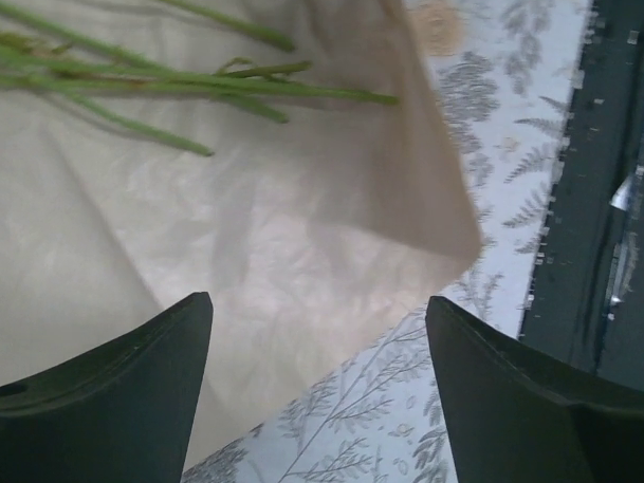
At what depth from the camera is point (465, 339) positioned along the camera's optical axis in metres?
0.11

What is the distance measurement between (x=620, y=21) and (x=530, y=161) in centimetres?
13.4

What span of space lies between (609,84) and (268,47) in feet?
0.81

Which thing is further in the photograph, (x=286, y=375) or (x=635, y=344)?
(x=635, y=344)

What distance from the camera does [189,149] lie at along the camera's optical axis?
0.27 m

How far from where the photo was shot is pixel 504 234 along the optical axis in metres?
0.30

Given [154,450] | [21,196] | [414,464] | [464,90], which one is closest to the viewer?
[154,450]

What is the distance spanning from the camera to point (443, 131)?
299mm

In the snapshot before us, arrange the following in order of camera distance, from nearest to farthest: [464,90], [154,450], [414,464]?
[154,450]
[414,464]
[464,90]

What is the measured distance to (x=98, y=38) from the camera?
0.860ft

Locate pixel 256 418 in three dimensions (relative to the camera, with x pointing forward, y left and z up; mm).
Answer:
(262, 38, -102)

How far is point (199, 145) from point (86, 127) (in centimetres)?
6.2

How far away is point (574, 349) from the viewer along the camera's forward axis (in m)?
0.30

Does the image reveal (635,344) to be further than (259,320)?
Yes

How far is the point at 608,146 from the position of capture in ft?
1.05

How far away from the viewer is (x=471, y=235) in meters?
0.30

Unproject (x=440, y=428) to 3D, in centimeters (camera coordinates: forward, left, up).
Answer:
(28.2, -7.4, -11.8)

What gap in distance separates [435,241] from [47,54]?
251 mm

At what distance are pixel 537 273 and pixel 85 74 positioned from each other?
1.002ft

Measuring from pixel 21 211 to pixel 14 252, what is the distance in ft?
0.07

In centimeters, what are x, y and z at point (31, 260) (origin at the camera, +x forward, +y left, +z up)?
(24.6, 15.7, -1.0)

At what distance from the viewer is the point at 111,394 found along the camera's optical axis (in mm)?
80

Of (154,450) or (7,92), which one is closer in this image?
(154,450)
